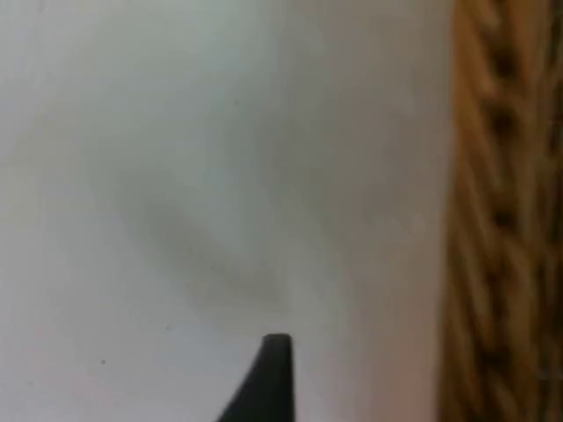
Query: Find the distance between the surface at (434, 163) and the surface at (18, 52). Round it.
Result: Measured in 3D, the distance from the surface at (434, 163) to the surface at (18, 52) is 5 in.
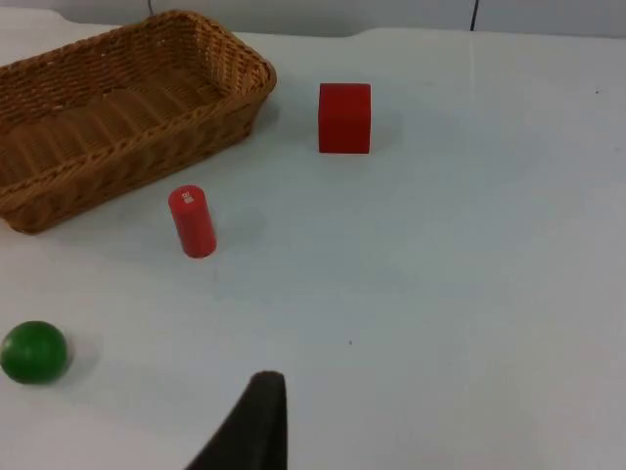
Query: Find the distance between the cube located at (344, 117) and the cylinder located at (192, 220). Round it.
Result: Measured in 3D, the distance from the cube located at (344, 117) to the cylinder located at (192, 220) is 7 in.
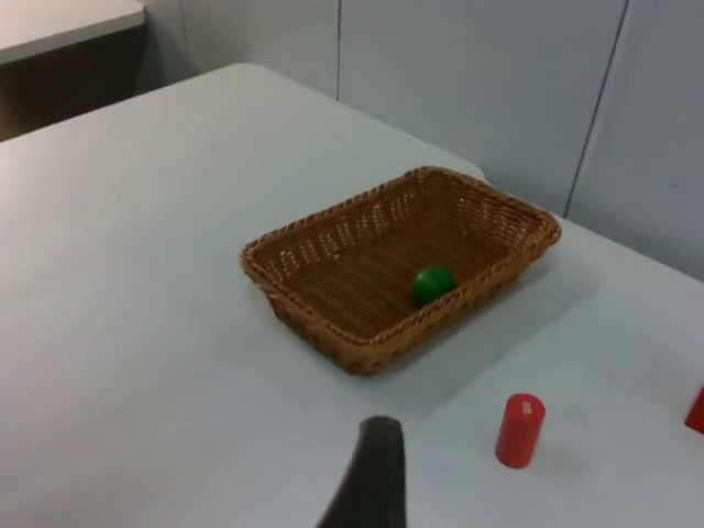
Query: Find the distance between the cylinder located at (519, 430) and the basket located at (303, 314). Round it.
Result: Measured in 3D, the distance from the cylinder located at (519, 430) to the basket located at (303, 314) is 8 in.
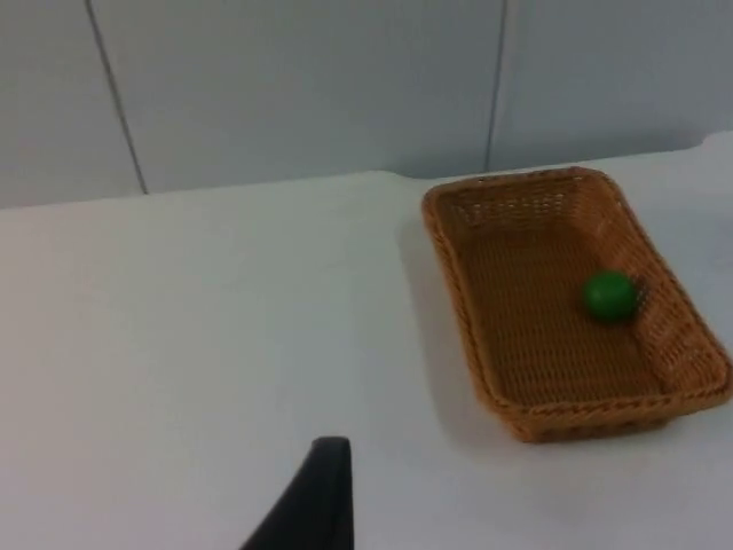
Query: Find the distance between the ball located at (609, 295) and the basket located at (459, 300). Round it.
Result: Measured in 3D, the distance from the ball located at (609, 295) to the basket located at (459, 300) is 5 in.
